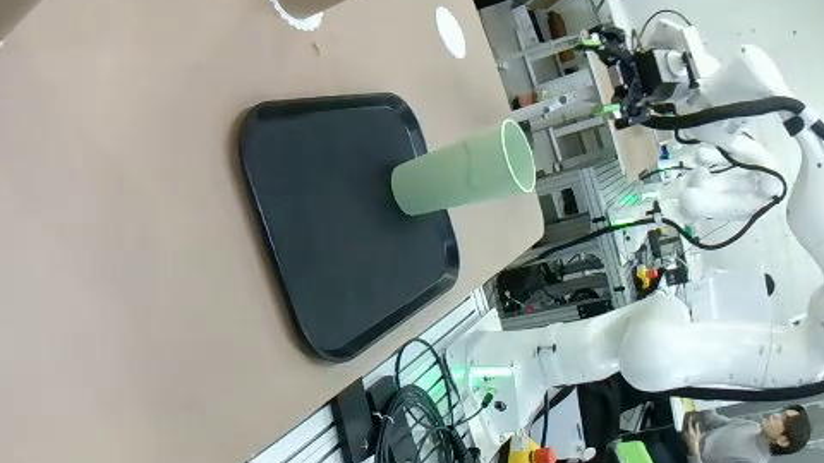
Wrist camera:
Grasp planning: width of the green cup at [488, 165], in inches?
I'd say 2.8 in.
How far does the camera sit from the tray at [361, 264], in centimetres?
Approximately 67.0 cm.
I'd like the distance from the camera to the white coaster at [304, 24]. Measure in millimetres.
It's 666 mm away.
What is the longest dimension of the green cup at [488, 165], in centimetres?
I make the green cup at [488, 165] about 17.0 cm.
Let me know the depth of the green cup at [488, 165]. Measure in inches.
Its depth is about 26.6 in.
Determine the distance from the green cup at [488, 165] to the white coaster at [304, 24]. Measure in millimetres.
My estimate is 265 mm.
